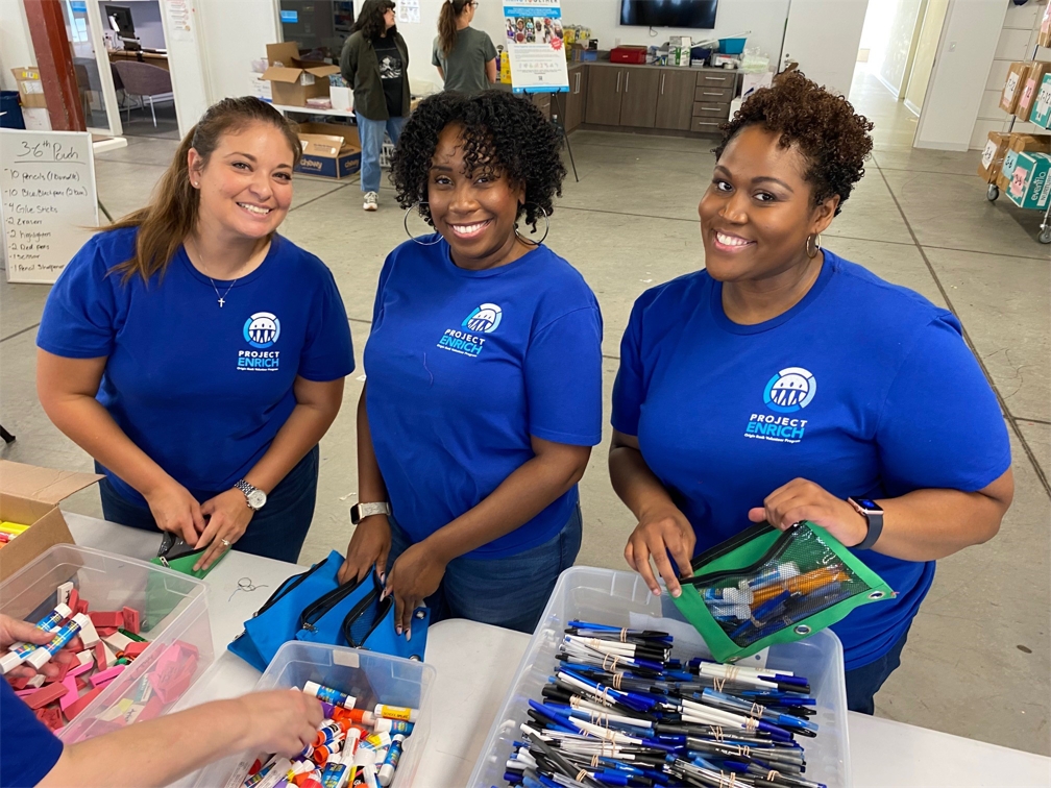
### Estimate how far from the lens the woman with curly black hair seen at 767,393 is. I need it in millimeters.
Looks like 1277 mm.

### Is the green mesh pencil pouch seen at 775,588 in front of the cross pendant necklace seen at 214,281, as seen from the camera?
yes

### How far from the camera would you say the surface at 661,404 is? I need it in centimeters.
I'd estimate 134.8 cm.

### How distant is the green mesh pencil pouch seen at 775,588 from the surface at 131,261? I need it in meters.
Close to 1.054 m.

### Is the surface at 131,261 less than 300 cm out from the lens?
yes

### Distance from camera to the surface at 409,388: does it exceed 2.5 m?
no

